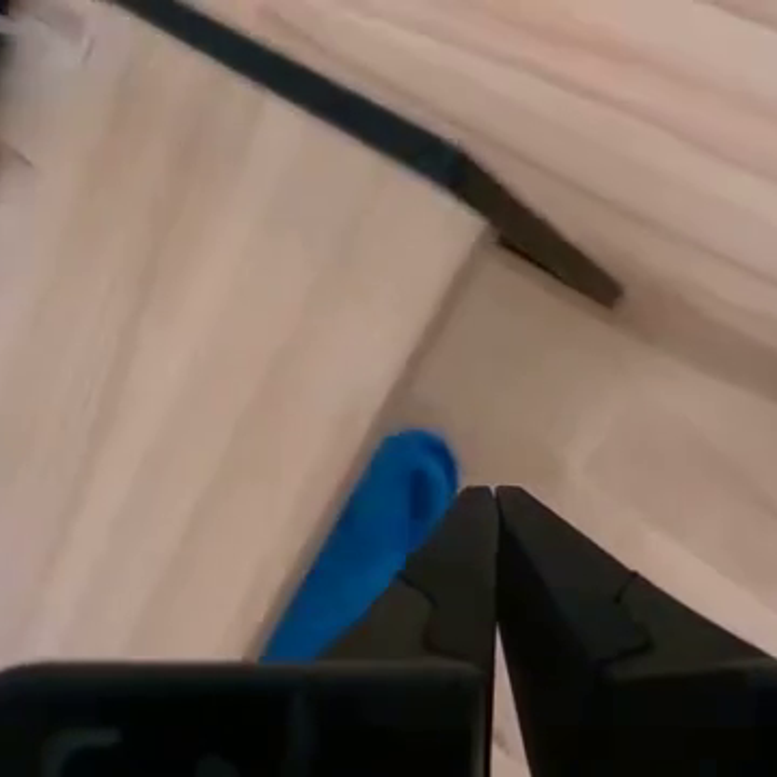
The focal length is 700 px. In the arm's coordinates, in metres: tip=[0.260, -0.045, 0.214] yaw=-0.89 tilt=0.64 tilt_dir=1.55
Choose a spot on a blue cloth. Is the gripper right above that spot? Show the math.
Blue cloth: at (404, 493)
Spot straight below the gripper: (716, 449)
Error right in the picture ≈ -0.147 m
Error up in the picture ≈ -0.025 m
Picture right, in the arm's axes = (cos(yaw), sin(yaw)) = (cos(-0.89), sin(-0.89)) = (0.629, -0.777)
Picture up, in the arm's axes = (-sin(yaw), cos(yaw)) = (0.777, 0.629)
Move = error right * picture right + error up * picture up = -0.147 * (0.629, -0.777) + (-0.025) * (0.777, 0.629) = (-0.112, 0.098) m
Goal = tip + move = (0.260, -0.045) + (-0.112, 0.098) = (0.148, 0.053) m
Length of the move = sqrt((-0.112)^2 + 0.098^2) = 0.149 m
Lined up (within 0.02 m)? 0.149 >= 0.02, so no
